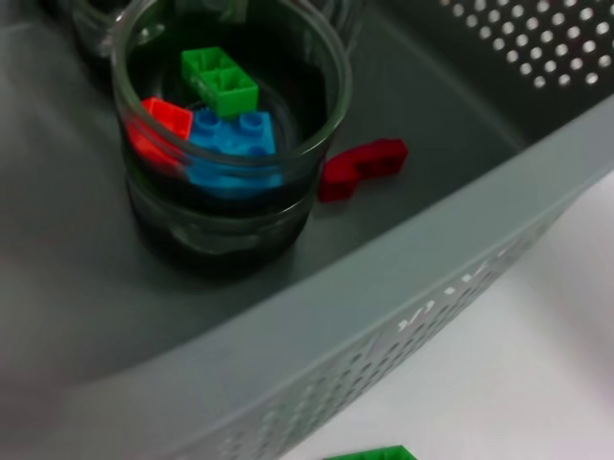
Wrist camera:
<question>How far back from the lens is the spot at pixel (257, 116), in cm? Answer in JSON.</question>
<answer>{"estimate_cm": 22.2}</answer>
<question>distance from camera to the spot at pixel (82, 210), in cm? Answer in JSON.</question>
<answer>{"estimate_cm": 25.3}</answer>
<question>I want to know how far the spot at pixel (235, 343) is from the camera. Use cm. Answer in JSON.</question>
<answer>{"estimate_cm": 7.3}</answer>
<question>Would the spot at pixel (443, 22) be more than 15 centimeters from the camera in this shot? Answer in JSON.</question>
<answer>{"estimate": true}</answer>
